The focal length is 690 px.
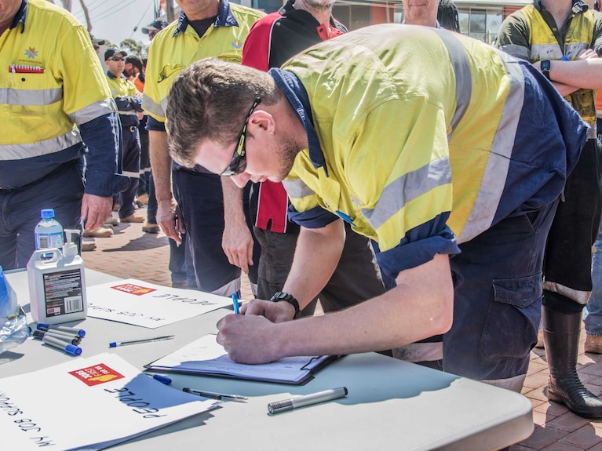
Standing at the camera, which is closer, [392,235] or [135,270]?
[392,235]

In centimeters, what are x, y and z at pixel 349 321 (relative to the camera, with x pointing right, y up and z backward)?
(11, -22, -154)

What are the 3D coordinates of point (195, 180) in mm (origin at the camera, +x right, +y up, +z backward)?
(-503, 212, -3273)

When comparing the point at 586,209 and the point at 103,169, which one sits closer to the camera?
the point at 586,209

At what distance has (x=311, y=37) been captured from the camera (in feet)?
9.38

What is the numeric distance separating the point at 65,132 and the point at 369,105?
1.91m

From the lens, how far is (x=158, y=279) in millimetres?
5980

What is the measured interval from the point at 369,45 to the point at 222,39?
1817 millimetres

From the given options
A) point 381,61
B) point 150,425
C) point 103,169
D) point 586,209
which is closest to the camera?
point 150,425

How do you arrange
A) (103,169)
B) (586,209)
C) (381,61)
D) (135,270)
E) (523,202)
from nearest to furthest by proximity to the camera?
(381,61), (523,202), (586,209), (103,169), (135,270)

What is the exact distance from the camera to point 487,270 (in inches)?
76.6

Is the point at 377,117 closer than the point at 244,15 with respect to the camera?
Yes

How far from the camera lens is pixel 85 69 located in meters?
2.94

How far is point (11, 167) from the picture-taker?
9.41 feet

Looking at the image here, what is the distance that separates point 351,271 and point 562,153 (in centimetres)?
111

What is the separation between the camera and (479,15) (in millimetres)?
18480

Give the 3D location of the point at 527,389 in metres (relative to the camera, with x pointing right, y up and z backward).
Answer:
(1.11, -0.80, -3.35)

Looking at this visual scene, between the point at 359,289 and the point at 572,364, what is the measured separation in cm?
110

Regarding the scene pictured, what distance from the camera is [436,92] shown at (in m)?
1.51

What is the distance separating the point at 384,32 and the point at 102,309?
3.78 feet

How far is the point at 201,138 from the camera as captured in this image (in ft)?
5.27

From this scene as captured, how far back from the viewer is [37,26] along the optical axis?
2.91 metres

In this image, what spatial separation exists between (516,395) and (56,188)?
7.35 feet
